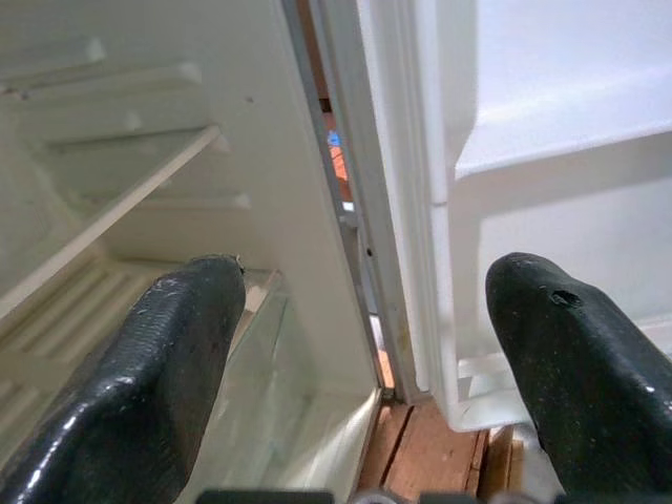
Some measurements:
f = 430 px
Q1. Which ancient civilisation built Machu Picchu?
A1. Machu Picchu was built by the Inca in the fifteenth century.

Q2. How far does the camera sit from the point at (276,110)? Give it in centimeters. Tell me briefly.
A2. Approximately 36.4cm.

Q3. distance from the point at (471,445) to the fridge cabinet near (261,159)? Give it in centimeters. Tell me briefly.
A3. Straight line: 46.7cm.

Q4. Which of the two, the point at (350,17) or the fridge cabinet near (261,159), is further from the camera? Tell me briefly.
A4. My answer is the fridge cabinet near (261,159).

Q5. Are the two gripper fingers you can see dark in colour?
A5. Yes, both of your gripper fingers are black.

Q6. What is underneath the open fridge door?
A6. A reddish-brown floor is underneath the open fridge door.

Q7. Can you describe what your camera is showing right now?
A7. My two black gripper fingers are in front of an open, pale fridge, with its shelved interior on the left, its white door on the right and a reddish-brown floor below.

